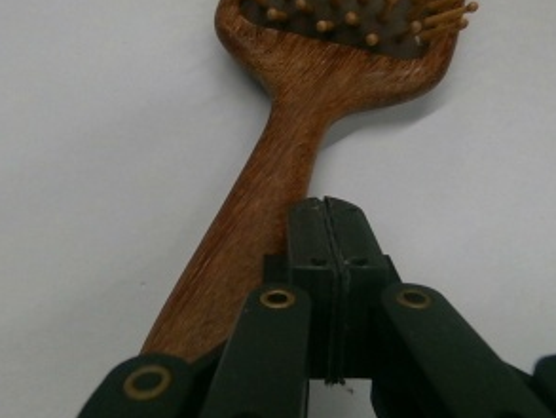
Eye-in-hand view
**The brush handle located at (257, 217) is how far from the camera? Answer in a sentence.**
The distance between the lens and the brush handle located at (257, 217) is 9.3 cm.

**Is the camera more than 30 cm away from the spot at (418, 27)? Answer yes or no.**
No

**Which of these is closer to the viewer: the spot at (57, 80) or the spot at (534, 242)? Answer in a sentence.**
Of the spot at (57, 80) and the spot at (534, 242), the one in front from the camera's view is the spot at (534, 242).

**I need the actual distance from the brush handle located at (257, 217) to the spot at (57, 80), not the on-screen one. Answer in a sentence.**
The brush handle located at (257, 217) and the spot at (57, 80) are 10.4 cm apart.

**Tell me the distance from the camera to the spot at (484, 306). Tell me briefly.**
The spot at (484, 306) sits 11.6 cm from the camera.

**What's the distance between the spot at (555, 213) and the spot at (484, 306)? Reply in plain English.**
Straight-line distance, the spot at (555, 213) to the spot at (484, 306): 4.0 cm.

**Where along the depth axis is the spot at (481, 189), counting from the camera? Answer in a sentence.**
The spot at (481, 189) has a depth from the camera of 13.1 cm.

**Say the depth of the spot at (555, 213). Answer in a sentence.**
Seen from the camera, the spot at (555, 213) lies at a depth of 12.8 cm.

